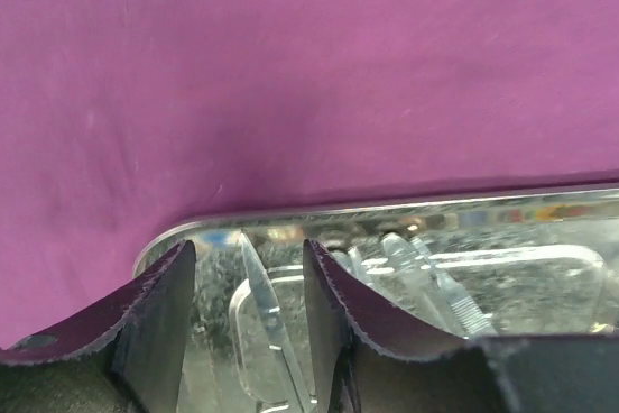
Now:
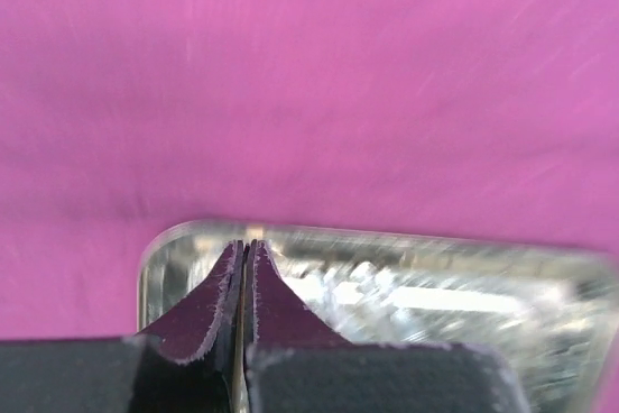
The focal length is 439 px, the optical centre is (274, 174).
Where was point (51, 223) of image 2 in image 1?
[23, 210]
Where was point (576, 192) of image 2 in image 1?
out of view
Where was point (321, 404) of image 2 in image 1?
on the gripper
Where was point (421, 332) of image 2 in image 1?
[471, 295]
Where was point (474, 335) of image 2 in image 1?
[531, 287]
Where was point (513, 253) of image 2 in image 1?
[580, 192]
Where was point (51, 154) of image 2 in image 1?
[5, 128]
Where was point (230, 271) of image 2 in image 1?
on the gripper
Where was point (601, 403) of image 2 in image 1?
out of view
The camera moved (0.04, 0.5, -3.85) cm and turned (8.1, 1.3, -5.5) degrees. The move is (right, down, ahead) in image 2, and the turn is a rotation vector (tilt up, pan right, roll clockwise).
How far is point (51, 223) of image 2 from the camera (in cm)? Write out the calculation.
Match in image 1: (23, 210)
Lens distortion: small
Without the rotation = (23, 210) rotated by (-8.1, -1.3, 5.5) degrees = (-1, 249)
Shift in x = -1 - 51 = -52 px
Pixels from centre = -1 - 274 = -275 px
Depth = (focal length × move right - pixels from centre × move ahead) / shift = (439 × 0.04 - (-275) × (-3.85)) / (-52) = (17.56 - 1058.75) / (-52) = -1041.19 / (-52) = 20.0 cm
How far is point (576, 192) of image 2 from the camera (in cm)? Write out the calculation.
Match in image 1: out of view, so can't triangulate
Depth by eye ≈ 20.4 cm
